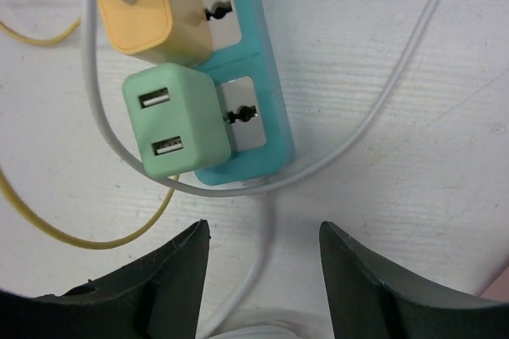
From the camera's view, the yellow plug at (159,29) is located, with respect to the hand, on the left.
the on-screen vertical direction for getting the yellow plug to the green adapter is down
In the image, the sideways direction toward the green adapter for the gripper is left.
